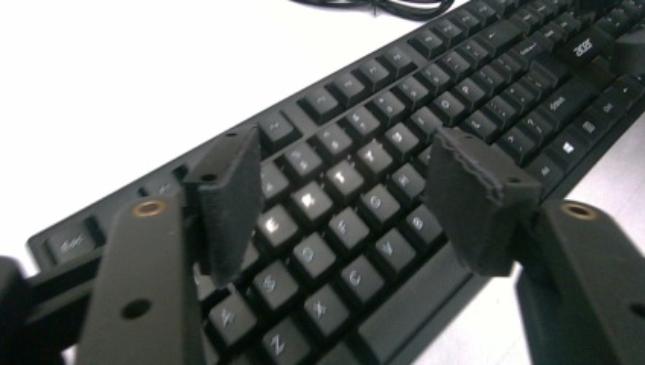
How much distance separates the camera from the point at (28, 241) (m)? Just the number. 0.125
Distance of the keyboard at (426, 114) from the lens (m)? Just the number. 0.172
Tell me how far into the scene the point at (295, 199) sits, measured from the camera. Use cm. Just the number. 14.2
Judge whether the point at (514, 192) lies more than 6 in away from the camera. no
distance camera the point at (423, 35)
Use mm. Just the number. 201
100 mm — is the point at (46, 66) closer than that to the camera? no
